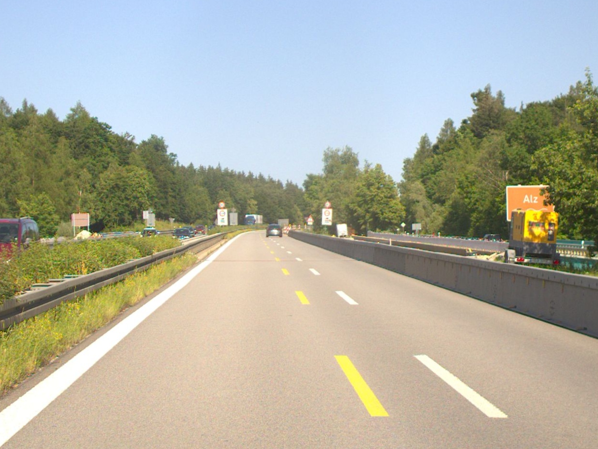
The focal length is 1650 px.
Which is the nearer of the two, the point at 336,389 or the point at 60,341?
the point at 336,389

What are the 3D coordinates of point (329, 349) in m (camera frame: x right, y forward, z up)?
(0.36, 19.49, -1.47)

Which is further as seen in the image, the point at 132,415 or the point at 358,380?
the point at 358,380

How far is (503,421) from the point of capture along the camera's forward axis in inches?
498

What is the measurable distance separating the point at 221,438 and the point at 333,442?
2.65 feet

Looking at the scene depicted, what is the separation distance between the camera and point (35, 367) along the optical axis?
1580 centimetres

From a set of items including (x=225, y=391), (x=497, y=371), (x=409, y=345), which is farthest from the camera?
(x=409, y=345)

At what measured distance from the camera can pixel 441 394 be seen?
14.6 meters

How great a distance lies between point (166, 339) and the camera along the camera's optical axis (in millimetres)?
20692

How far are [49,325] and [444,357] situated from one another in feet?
15.0

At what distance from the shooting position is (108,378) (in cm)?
1585

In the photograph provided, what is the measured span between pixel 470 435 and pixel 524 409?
179 cm

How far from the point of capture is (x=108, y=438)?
1158 centimetres

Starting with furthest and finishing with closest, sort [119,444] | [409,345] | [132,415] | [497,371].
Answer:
[409,345], [497,371], [132,415], [119,444]

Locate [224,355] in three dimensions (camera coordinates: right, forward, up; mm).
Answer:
(-847, 18739, -1478)

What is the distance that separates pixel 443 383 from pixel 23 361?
3958 mm

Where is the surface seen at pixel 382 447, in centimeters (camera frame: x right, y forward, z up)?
(57, 1119, -150)

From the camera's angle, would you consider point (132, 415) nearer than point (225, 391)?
Yes

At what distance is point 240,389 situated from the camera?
1490 centimetres

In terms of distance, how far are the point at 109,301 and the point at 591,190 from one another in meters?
31.6

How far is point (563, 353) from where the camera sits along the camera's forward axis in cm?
1895

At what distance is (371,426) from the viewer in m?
12.2

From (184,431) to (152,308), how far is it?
16.3 meters
